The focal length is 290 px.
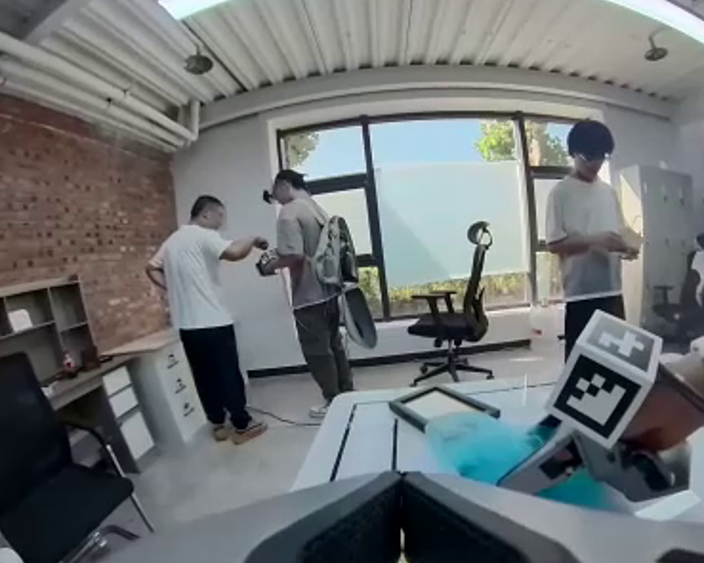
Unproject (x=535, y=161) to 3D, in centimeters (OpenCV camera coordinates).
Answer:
(198.9, -144.1, 284.7)

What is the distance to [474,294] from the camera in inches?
77.27

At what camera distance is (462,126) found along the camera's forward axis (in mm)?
2932

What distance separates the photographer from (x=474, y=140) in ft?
9.611

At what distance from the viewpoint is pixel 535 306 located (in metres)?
2.661

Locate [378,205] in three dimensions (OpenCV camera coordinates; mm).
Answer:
(270, -808, 3066)

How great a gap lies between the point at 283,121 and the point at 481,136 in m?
2.082

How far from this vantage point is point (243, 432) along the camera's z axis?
176.6cm

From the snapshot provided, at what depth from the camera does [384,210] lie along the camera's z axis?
3.063 m

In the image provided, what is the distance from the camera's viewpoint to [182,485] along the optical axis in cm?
131.3

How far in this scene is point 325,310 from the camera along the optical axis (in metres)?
1.848

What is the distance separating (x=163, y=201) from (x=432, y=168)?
275.9 cm

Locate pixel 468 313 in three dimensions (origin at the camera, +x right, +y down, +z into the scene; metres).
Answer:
(0.850, 0.223, 2.002)

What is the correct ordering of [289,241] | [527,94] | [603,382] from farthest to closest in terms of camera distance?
1. [527,94]
2. [289,241]
3. [603,382]

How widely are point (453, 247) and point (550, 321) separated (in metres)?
1.281

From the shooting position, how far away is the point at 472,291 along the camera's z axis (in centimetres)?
194.2

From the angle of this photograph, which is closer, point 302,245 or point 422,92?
point 302,245

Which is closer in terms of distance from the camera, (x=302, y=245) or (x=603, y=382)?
(x=603, y=382)

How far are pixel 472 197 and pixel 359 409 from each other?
302.6cm

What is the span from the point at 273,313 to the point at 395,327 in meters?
1.254

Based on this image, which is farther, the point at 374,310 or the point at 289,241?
the point at 374,310

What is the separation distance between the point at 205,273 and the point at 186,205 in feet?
5.420

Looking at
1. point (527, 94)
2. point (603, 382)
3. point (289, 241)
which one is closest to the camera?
point (603, 382)
